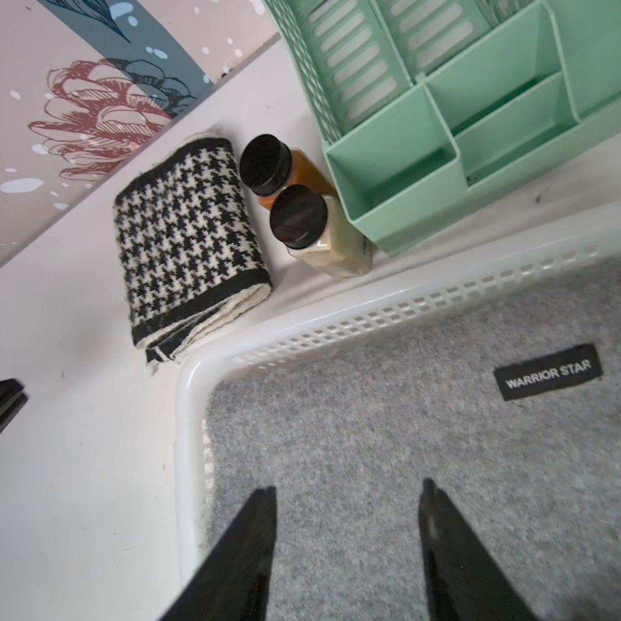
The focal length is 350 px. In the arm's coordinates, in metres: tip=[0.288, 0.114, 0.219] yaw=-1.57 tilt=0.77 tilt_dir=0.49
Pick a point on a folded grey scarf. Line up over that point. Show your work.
Folded grey scarf: at (437, 430)
Going straight down, the gripper lands at: (435, 440)
Offset right in the picture ≈ 0.001 m
Offset up in the picture ≈ 0.006 m
Picture right, in the arm's axes = (cos(yaw), sin(yaw)) = (cos(-1.57), sin(-1.57)) = (0.001, -1.000)
Picture up, in the arm's axes = (-sin(yaw), cos(yaw)) = (1.000, 0.001)
Move = offset right * picture right + offset up * picture up = 0.001 * (0.001, -1.000) + 0.006 * (1.000, 0.001) = (0.006, -0.001) m
New position = tip + move = (0.288, 0.114) + (0.006, -0.001) = (0.294, 0.113) m
Length of the move = sqrt(0.006^2 + (-0.001)^2) = 0.006 m
Lined up already (within 0.02 m)? 0.006 < 0.02, so yes
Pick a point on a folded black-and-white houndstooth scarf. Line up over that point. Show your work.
Folded black-and-white houndstooth scarf: at (190, 237)
Going straight down, the gripper lands at: (435, 440)
Offset right in the picture ≈ -0.259 m
Offset up in the picture ≈ 0.175 m
Picture right, in the arm's axes = (cos(yaw), sin(yaw)) = (cos(-1.57), sin(-1.57)) = (0.001, -1.000)
Picture up, in the arm's axes = (-sin(yaw), cos(yaw)) = (1.000, 0.001)
Move = offset right * picture right + offset up * picture up = -0.259 * (0.001, -1.000) + 0.175 * (1.000, 0.001) = (0.175, 0.259) m
New position = tip + move = (0.288, 0.114) + (0.175, 0.259) = (0.463, 0.373) m
Length of the move = sqrt(0.175^2 + 0.259^2) = 0.313 m
Lined up already (within 0.02 m)? 0.313 >= 0.02, so no
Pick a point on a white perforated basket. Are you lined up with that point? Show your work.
White perforated basket: at (190, 430)
Going straight down, the gripper lands at: (435, 440)
Offset right in the picture ≈ -0.179 m
Offset up in the picture ≈ -0.002 m
Picture right, in the arm's axes = (cos(yaw), sin(yaw)) = (cos(-1.57), sin(-1.57)) = (0.001, -1.000)
Picture up, in the arm's axes = (-sin(yaw), cos(yaw)) = (1.000, 0.001)
Move = offset right * picture right + offset up * picture up = -0.179 * (0.001, -1.000) + (-0.002) * (1.000, 0.001) = (-0.002, 0.179) m
New position = tip + move = (0.288, 0.114) + (-0.002, 0.179) = (0.286, 0.293) m
Length of the move = sqrt((-0.002)^2 + 0.179^2) = 0.179 m
Lined up (within 0.02 m)? 0.179 >= 0.02, so no
